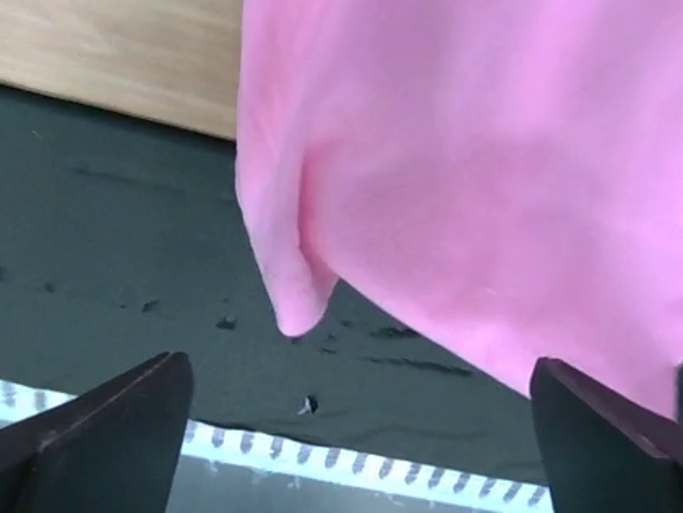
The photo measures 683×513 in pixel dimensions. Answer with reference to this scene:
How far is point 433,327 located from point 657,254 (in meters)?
0.074

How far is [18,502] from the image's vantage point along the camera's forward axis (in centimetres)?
7.9

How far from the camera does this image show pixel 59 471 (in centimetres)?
8.9

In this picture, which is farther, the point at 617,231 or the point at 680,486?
the point at 617,231

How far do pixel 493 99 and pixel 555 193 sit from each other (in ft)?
0.115

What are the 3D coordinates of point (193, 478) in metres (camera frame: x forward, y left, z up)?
(0.254, 0.060, -0.090)

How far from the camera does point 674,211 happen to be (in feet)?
0.620

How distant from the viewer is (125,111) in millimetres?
183

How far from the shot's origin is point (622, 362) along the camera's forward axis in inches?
7.97

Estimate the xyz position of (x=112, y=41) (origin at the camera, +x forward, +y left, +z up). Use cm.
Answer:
(17.3, 6.0, 5.6)

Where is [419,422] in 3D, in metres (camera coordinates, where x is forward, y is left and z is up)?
(0.232, -0.029, -0.062)

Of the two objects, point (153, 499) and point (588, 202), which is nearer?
point (153, 499)

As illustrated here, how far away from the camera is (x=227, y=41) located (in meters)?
0.172

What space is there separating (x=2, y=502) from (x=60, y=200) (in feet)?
0.444

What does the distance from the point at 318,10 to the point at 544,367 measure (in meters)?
0.105

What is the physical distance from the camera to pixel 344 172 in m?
0.185

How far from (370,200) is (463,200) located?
28 millimetres

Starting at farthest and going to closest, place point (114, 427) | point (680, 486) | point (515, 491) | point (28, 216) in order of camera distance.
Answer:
point (515, 491) > point (28, 216) > point (114, 427) > point (680, 486)

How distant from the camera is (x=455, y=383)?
0.222 meters

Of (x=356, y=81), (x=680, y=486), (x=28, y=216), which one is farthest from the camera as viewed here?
(x=28, y=216)

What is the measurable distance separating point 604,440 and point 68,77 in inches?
6.36

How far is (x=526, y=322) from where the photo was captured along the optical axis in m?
0.202
